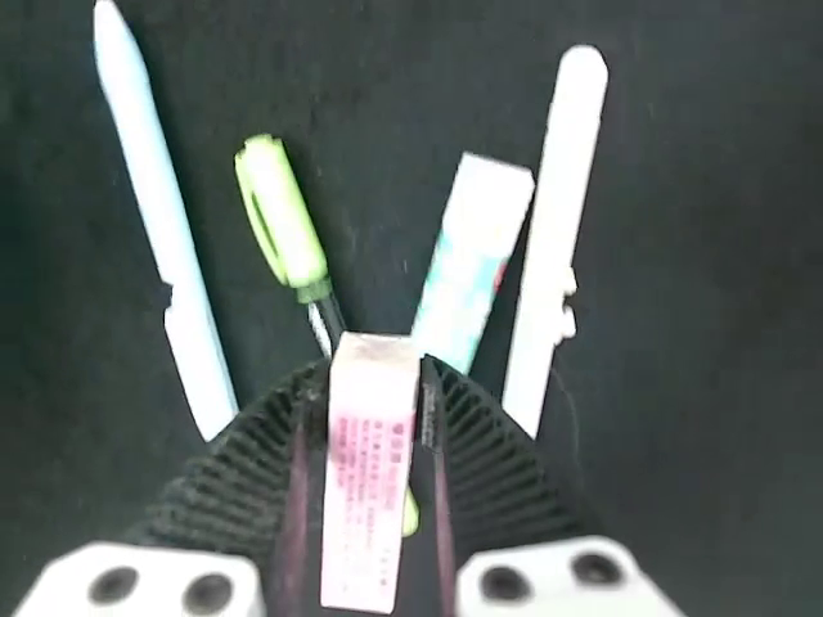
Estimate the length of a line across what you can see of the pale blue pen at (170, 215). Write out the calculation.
Actual size ≈ 1.3 cm
Edge pixels: (142, 223), (186, 211)
Size in pixels = √((186 − 142)² + (223 − 211)²) = 46 px
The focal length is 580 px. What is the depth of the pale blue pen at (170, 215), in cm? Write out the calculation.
Distance = focal length × actual size / size in pixels = 580 × 1.3 / 46 = 16.4 cm
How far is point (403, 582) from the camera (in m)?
0.222
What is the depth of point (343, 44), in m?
0.158
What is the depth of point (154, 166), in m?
0.164
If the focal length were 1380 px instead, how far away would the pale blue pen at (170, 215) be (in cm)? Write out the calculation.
Distance = focal length × actual size / size in pixels = 1380 × 1.3 / 46 = 39.0 cm
